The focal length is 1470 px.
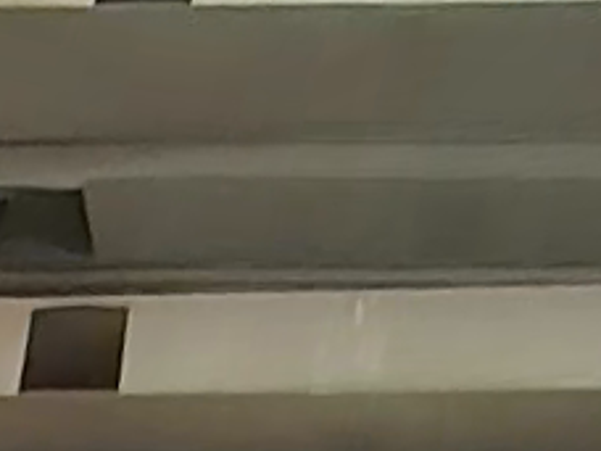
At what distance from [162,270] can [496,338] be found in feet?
0.861

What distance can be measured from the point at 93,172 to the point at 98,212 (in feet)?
0.136

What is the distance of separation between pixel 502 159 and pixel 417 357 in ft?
0.479

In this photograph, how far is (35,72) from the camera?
1.010m

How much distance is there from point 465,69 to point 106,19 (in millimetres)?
240

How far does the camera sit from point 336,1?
983 mm

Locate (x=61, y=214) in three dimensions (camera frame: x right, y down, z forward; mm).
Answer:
(-172, -8, 1056)

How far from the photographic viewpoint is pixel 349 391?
964 millimetres

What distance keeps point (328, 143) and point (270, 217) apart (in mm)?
67

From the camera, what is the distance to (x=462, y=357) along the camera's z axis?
94.9 cm

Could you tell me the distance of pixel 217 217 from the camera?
1.031 meters

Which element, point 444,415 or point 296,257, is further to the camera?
point 296,257

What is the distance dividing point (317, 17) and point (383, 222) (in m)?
0.148

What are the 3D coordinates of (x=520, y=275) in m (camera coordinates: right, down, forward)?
(0.154, 0.035, 1.026)

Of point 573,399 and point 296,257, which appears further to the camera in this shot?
point 296,257

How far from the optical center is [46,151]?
40.59 inches

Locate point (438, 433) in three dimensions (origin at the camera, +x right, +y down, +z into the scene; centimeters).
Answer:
(9.1, 13.6, 96.0)

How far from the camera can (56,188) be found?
1.043 m

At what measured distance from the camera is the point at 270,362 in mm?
987

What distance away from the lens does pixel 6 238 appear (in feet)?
3.549
